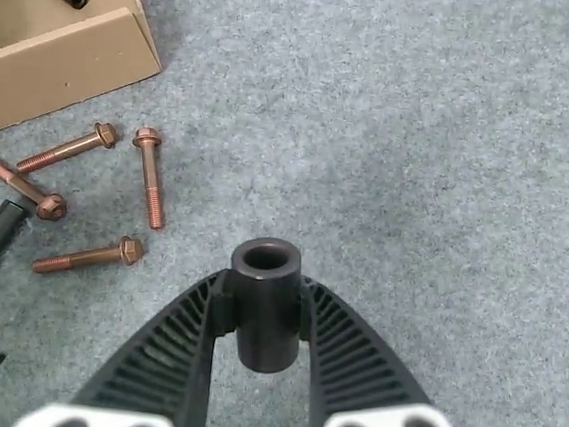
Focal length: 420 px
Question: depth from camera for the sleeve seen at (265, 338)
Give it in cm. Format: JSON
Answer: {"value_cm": 12.6}

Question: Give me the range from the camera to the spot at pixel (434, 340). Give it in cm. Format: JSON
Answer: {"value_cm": 28.1}

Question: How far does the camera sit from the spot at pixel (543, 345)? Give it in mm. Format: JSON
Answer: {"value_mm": 279}

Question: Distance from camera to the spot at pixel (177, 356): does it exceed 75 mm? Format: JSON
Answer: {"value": true}

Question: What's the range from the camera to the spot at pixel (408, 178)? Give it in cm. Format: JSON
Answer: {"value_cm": 31.3}

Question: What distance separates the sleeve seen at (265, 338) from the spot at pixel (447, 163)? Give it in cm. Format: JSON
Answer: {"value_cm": 24.1}

